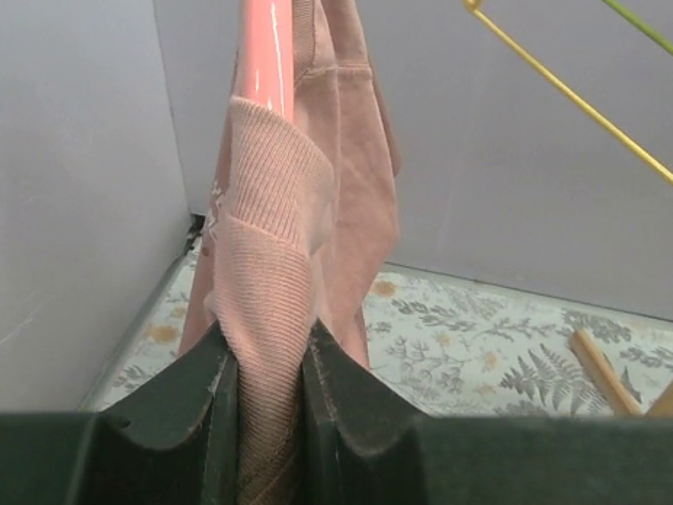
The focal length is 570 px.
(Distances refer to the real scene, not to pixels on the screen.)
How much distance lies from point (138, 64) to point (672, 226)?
2.142 ft

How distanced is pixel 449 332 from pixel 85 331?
445mm

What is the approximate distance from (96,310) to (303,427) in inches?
24.81

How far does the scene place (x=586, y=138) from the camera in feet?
2.15

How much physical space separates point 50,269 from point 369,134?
0.48 m

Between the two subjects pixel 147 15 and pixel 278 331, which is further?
pixel 147 15

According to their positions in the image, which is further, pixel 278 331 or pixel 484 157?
pixel 484 157

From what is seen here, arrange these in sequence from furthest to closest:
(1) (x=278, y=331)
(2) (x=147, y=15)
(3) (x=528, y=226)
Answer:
(3) (x=528, y=226) > (2) (x=147, y=15) > (1) (x=278, y=331)

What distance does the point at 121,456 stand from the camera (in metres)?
0.04

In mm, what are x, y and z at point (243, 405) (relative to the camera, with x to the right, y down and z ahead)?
(-17, 28, 103)

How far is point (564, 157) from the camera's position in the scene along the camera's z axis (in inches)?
26.59

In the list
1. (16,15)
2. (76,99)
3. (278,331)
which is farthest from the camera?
(76,99)

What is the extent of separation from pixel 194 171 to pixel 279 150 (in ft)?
2.39

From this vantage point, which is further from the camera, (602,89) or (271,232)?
(602,89)

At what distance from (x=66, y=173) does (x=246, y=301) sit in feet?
1.73

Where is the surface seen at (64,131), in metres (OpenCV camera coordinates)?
(-0.270, -0.120, 0.539)

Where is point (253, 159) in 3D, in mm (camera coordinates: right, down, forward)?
(-17, -19, 113)

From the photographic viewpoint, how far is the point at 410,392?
667 millimetres

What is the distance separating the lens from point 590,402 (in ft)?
2.20

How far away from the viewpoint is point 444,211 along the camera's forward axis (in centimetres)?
76.2

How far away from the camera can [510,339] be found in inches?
28.71

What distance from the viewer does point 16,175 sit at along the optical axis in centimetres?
48.7

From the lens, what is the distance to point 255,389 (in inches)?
4.03
